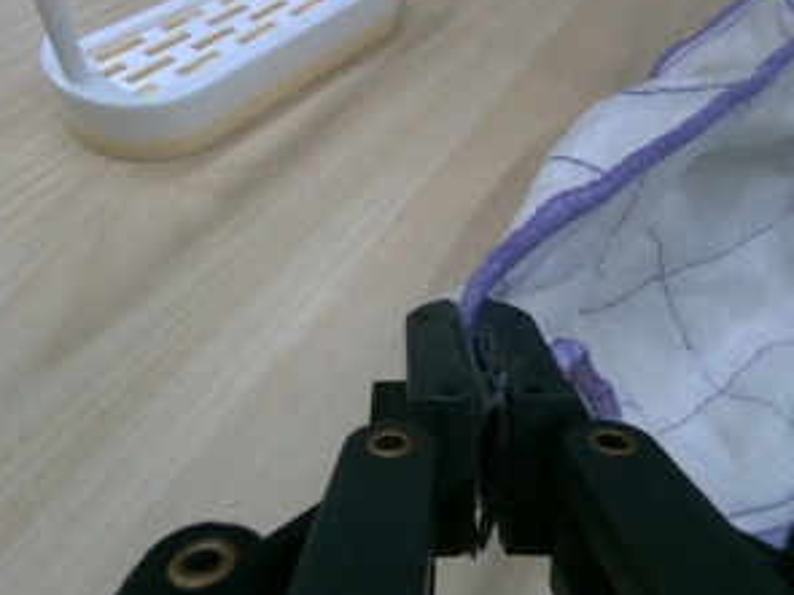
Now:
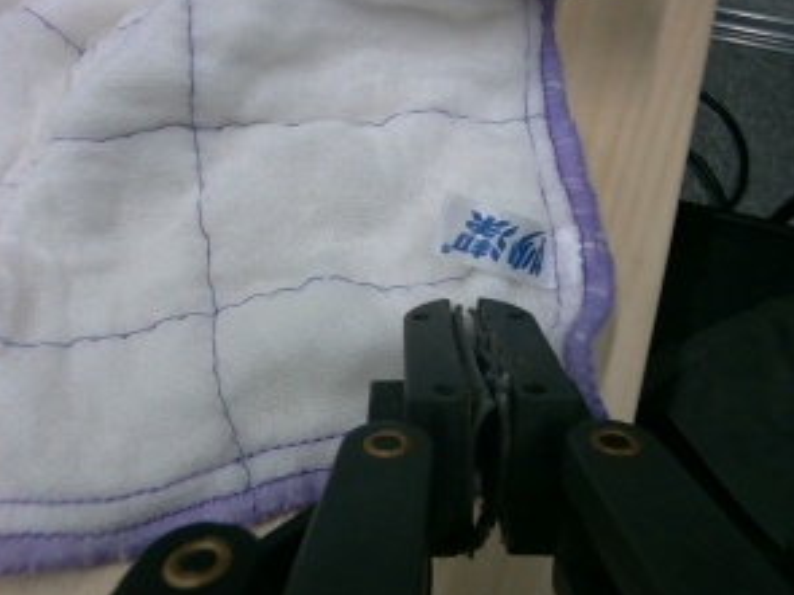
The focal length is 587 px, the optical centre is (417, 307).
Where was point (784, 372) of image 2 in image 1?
out of view
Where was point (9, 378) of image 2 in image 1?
hidden
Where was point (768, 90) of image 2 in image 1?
out of view
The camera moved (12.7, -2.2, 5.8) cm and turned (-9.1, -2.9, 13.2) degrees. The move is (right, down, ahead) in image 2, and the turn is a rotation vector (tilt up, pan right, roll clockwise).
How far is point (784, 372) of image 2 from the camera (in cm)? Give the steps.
In image 1: out of view, so can't triangulate
Depth ≈ 21.0 cm
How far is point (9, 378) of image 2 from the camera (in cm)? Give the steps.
In image 1: hidden, so can't triangulate
Depth ≈ 12.0 cm
